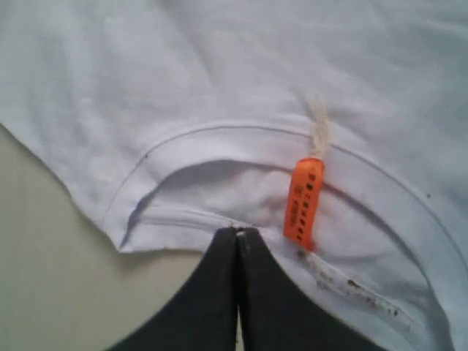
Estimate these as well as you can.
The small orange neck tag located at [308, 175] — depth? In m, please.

0.159 m

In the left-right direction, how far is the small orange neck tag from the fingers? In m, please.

right: 0.032 m

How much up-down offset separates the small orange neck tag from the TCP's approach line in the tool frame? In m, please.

up: 0.010 m

